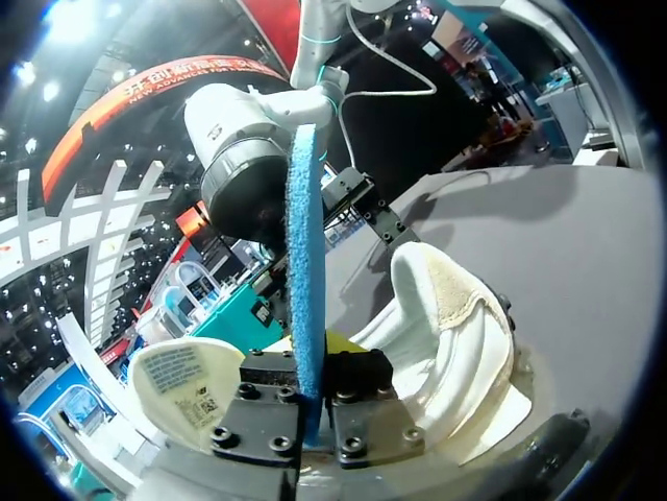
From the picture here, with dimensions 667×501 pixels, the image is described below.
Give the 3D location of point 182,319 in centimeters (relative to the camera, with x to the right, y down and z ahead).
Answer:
(-398.5, 195.0, 499.2)

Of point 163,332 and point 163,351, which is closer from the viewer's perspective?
point 163,351

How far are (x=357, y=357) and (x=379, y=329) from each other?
0.042 meters

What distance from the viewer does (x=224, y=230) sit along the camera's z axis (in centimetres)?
13.2

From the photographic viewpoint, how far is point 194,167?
5.534m

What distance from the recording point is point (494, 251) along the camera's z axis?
0.659ft

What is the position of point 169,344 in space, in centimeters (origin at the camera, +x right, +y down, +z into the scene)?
(-8.1, 4.9, 8.5)

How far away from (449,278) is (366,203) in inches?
3.91

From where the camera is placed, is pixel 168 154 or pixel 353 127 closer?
pixel 353 127

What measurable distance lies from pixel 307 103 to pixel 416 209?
0.411m

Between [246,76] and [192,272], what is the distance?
5279mm

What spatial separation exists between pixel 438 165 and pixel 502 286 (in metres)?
2.403

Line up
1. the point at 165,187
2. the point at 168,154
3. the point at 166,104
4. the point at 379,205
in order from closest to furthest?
the point at 379,205
the point at 166,104
the point at 168,154
the point at 165,187

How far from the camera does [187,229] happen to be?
5913 millimetres

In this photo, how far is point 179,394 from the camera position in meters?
0.082

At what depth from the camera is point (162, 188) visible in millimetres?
4883

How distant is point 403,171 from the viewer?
2142 mm

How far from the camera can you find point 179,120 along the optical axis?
3708 millimetres

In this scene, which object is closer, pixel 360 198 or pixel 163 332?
pixel 360 198

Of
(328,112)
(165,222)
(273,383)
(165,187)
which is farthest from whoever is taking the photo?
(165,222)

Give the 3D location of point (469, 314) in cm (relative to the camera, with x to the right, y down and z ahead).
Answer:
(5.3, 2.4, 6.7)

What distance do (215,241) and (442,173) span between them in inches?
259.60

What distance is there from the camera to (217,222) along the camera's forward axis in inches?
4.94
